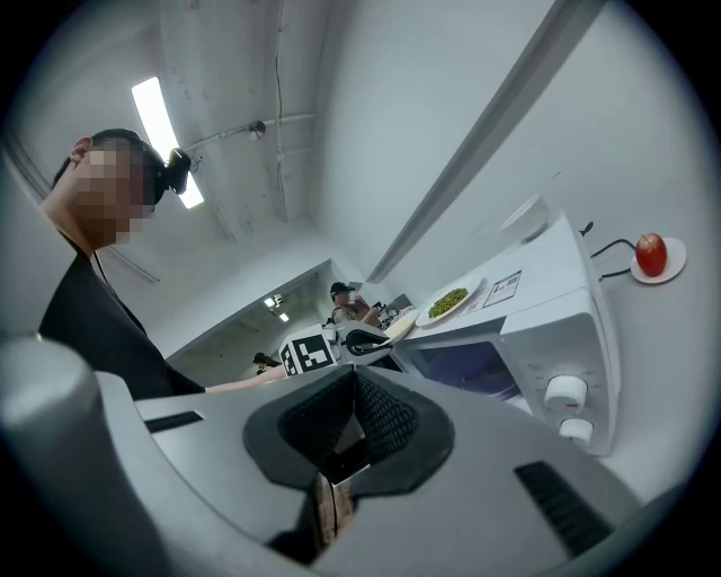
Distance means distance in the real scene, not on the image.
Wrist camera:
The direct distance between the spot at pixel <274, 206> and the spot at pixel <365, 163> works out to 1.9 meters.
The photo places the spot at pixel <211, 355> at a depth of 3.7 meters.
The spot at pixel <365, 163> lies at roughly 1.4 meters from the camera.
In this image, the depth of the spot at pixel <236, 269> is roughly 2.3 meters.
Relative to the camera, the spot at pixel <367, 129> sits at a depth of 1.1 meters.
